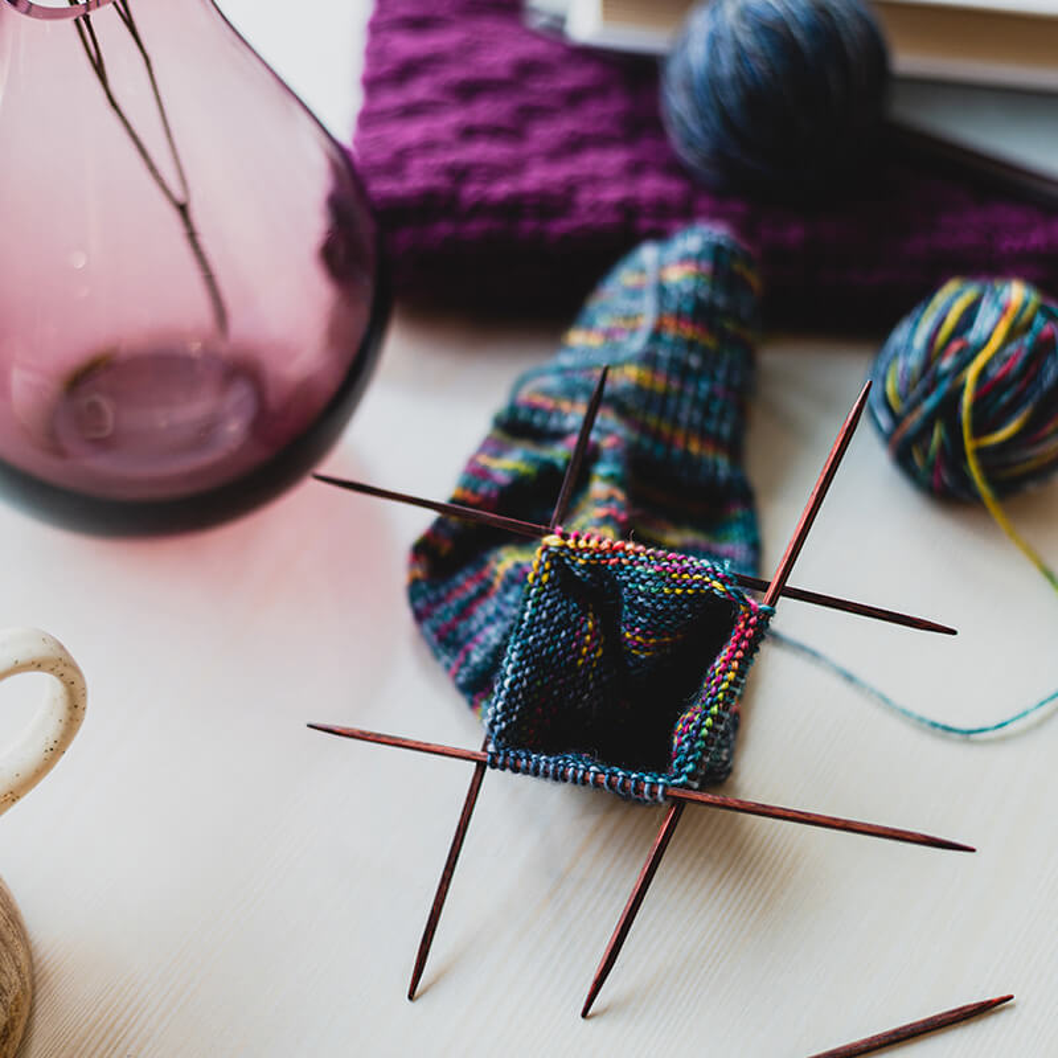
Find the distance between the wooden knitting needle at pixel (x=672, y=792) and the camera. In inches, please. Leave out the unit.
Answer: 14.4
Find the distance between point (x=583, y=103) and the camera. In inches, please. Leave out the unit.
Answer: 21.0
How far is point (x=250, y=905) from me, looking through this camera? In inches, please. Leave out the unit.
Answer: 15.5
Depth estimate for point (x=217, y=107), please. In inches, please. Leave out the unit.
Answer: 15.0
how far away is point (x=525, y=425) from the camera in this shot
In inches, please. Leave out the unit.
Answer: 18.3
